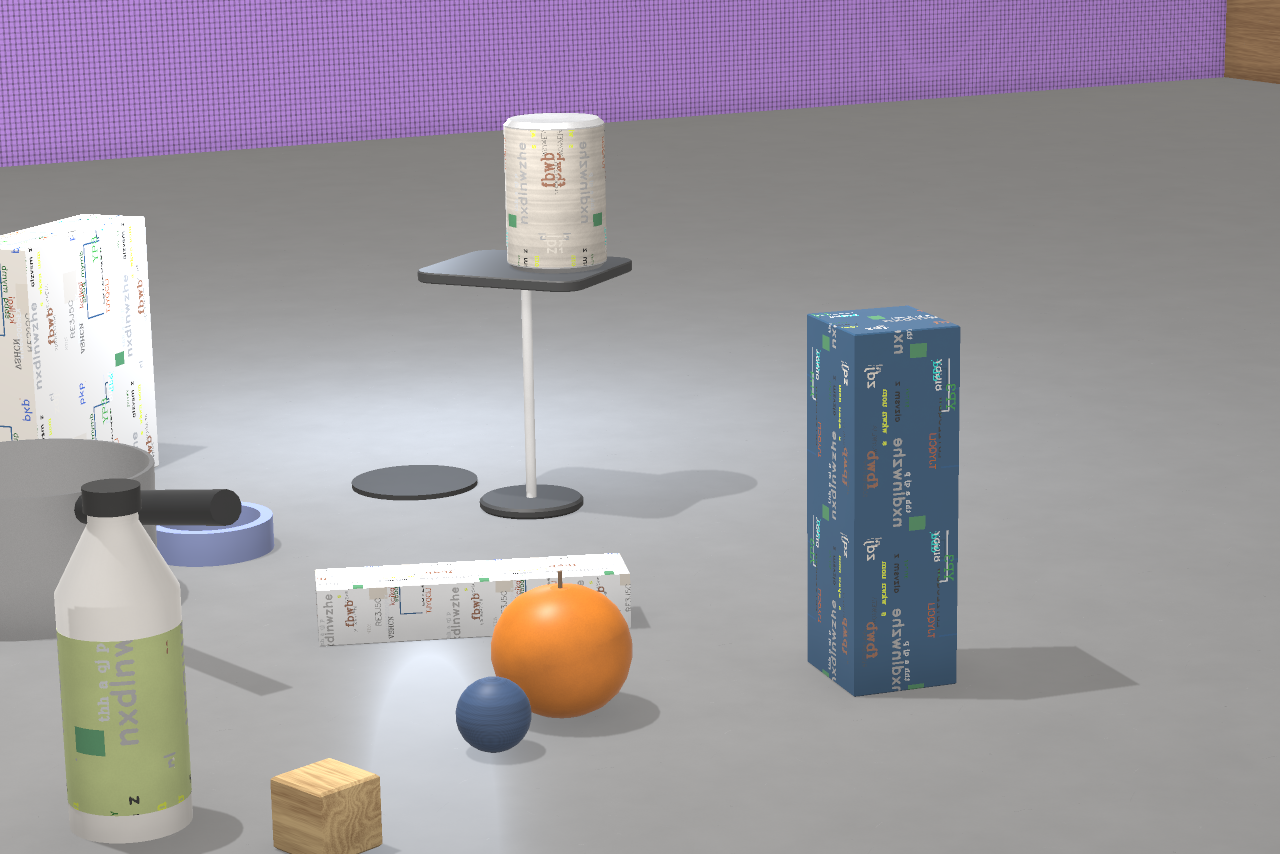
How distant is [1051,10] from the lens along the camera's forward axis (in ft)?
15.99

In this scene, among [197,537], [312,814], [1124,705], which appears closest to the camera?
[312,814]

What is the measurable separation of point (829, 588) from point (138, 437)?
75.3cm

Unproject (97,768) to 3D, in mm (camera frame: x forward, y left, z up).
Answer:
(1382, 279, -176)

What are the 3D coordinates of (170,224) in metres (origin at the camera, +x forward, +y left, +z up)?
(3.474, 0.608, 0.262)

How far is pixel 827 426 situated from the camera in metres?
1.60

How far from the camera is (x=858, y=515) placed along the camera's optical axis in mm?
1573

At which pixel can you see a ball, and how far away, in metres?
(493, 714), 1.491 metres

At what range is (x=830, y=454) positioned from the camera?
159.9 cm

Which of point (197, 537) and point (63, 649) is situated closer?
point (63, 649)

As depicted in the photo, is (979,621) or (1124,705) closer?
(1124,705)

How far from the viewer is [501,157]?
4085 millimetres

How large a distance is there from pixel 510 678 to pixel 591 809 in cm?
14.1

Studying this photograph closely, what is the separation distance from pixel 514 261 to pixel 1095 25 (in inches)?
124.11

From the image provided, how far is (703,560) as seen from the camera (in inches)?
74.49

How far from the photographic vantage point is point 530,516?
2006 millimetres

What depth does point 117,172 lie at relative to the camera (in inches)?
156.89

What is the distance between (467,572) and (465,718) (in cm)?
24.8
